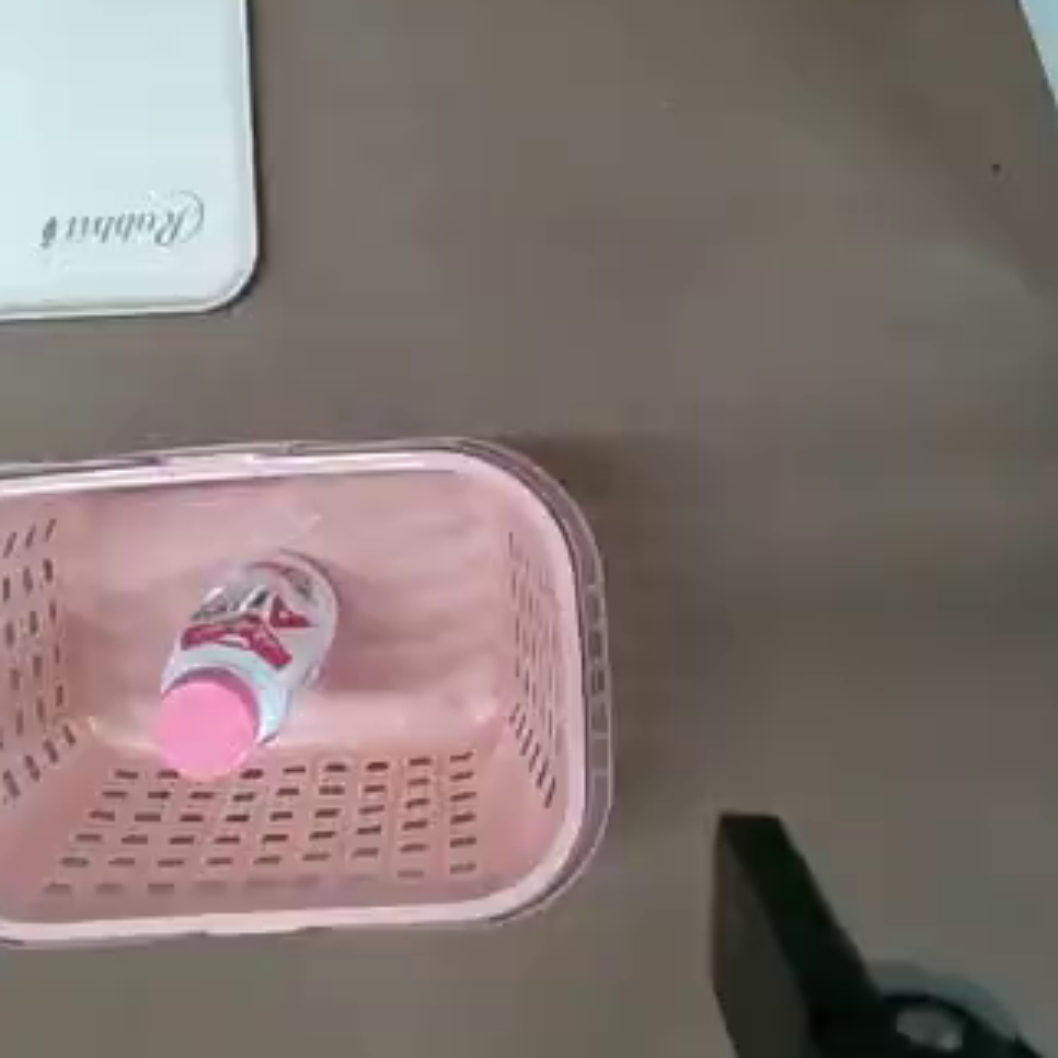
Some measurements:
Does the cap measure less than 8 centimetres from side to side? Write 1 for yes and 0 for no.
1
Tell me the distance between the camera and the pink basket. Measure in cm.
About 62.2 centimetres.
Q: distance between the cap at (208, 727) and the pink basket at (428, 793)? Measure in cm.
Around 18.1 centimetres.
